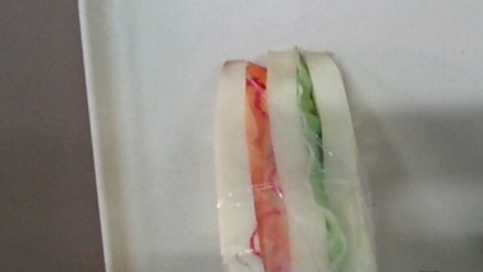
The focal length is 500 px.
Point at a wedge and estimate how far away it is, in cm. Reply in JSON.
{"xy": [298, 234], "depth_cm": 14.4}
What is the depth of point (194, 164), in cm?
21.7
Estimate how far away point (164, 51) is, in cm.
21.3
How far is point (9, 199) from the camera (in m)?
0.235
